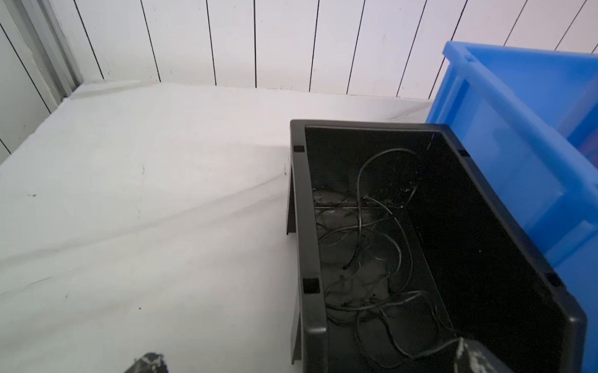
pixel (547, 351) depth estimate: 0.128 m
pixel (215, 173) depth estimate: 0.267 m
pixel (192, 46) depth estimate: 0.363 m
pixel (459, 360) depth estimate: 0.092 m
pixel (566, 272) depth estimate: 0.135 m
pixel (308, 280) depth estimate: 0.114 m
